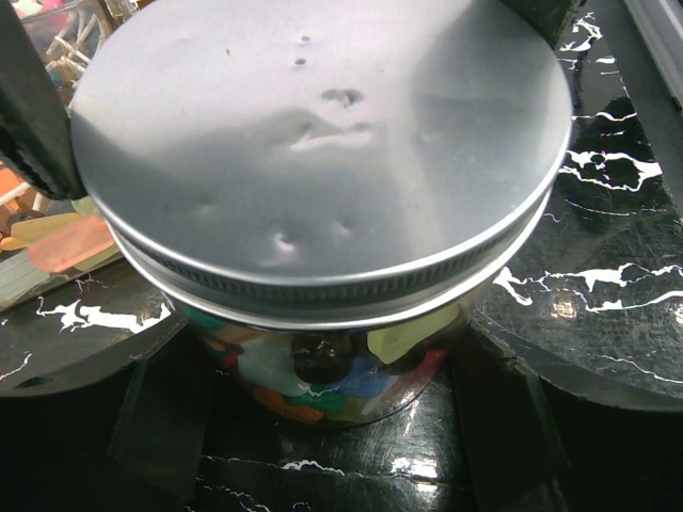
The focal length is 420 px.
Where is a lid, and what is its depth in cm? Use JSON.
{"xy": [312, 152], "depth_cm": 6.1}
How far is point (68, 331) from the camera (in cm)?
15.6
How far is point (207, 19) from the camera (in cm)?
7.8
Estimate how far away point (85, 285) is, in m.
0.167
